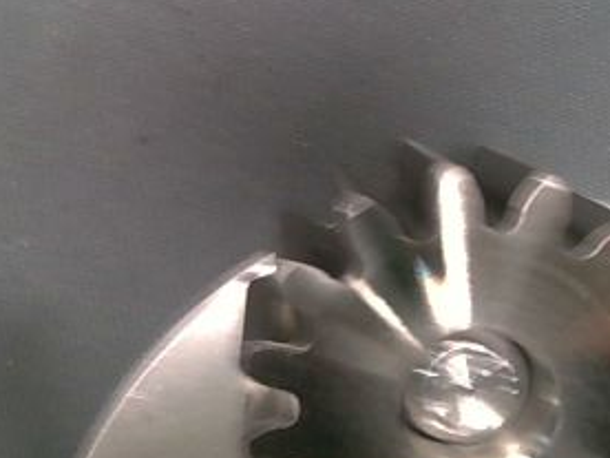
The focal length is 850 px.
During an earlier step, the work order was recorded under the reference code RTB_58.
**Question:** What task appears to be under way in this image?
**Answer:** Unclear; possibly handling metal parts

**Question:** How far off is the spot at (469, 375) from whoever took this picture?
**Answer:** 9.1 cm

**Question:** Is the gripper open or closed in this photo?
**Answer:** Cannot be determined

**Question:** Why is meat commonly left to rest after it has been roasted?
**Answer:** Resting helps the meat retain its juices when it is carved.

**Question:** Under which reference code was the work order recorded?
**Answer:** RTB_58

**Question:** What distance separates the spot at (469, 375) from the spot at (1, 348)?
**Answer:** 7.4 cm

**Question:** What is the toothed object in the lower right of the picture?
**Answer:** A metal gear

